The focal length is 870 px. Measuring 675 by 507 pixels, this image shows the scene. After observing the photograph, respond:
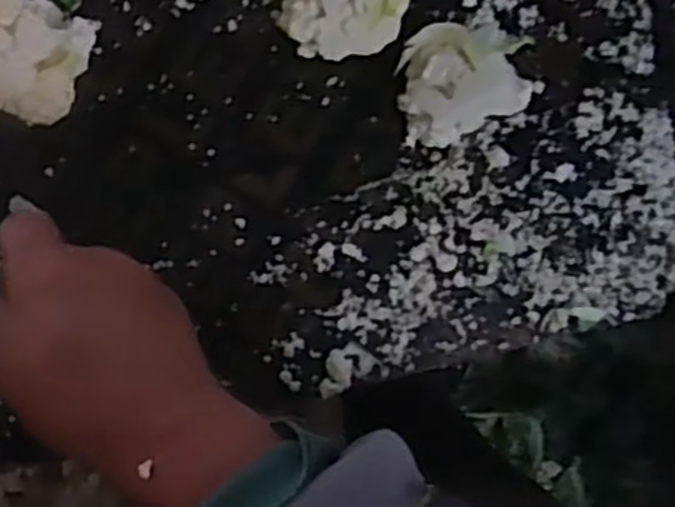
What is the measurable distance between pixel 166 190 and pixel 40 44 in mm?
92

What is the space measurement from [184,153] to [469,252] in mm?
152

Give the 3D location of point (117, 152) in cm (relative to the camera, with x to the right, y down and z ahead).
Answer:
(-10.6, -4.9, 41.2)

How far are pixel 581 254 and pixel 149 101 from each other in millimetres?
235

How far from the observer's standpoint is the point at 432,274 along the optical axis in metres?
0.454

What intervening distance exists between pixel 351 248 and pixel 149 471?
0.190m

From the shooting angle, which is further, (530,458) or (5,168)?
(530,458)

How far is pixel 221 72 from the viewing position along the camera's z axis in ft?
1.416

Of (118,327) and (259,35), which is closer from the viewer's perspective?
(118,327)

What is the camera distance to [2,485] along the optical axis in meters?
0.513

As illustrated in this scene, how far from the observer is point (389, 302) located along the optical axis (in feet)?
1.468

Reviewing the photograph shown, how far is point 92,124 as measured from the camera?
0.410 metres

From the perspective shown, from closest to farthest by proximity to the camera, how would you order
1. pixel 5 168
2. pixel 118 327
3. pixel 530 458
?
pixel 118 327
pixel 5 168
pixel 530 458

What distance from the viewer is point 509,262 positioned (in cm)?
47.3

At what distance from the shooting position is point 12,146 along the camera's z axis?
1.293 feet

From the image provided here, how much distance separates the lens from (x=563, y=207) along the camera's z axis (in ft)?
1.595

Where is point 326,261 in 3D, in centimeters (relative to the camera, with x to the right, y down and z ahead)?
(-0.7, 0.4, 43.7)

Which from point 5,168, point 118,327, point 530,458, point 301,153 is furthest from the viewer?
point 530,458

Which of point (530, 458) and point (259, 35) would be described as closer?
point (259, 35)

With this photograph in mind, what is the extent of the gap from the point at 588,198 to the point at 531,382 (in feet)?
1.255

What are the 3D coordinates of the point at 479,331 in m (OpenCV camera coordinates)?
(0.068, 0.040, 0.465)

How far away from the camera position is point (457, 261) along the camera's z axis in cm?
46.1

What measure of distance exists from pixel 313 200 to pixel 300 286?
0.142ft
